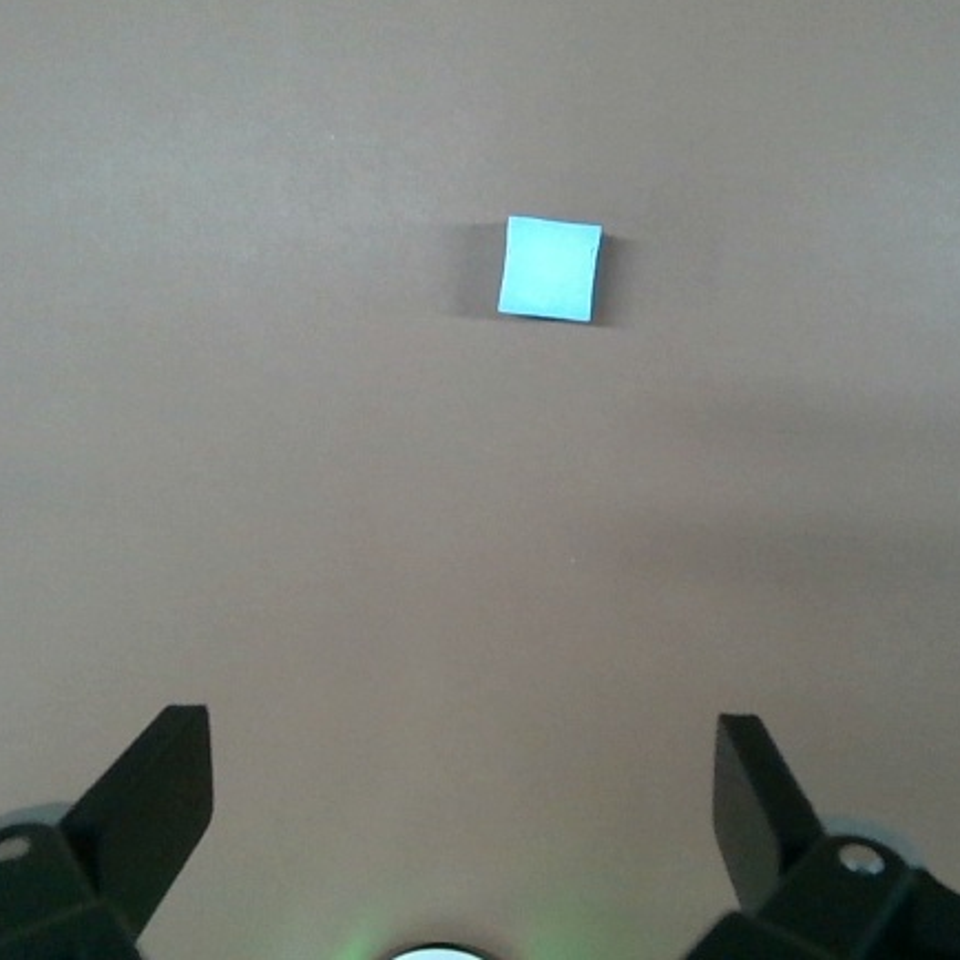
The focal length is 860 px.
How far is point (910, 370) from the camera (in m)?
0.615
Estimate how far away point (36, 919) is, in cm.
9.0
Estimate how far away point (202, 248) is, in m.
0.617
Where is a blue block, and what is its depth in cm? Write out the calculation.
Location: (547, 284)
Edge pixels: (544, 318), (555, 221)
Span in the image = sqrt((555 - 544)^2 + (318 - 221)^2) = 98 px
True span ≈ 6.2 cm
Depth = focal length * true span / span in the image = 860 * 6.2 / 98 = 54.4 cm
